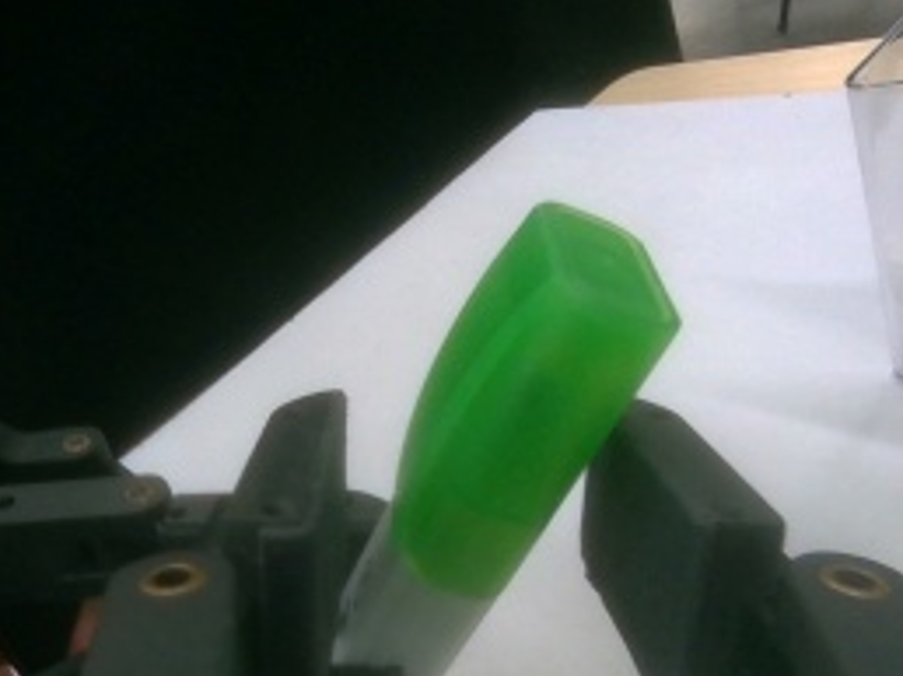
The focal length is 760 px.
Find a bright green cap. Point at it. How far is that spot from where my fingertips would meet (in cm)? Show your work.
Where the fingertips would meet: at (457, 444), depth ≈ 11.2 cm
Bright green cap: at (533, 390), depth ≈ 7.3 cm
Forward = object depth - fingertip depth = 7.3 - 11.2 = -3.9 cm
Right of the fingertips ≈ 0.4 cm
Down from the fingertips ≈ -0.7 cm
Distance = √(forward² + right² + down²) = √((-3.9)² + 0.4² + (-0.7)²) = 4.0 cm
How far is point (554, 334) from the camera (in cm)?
7.0
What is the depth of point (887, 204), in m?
0.20
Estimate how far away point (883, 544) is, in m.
0.20
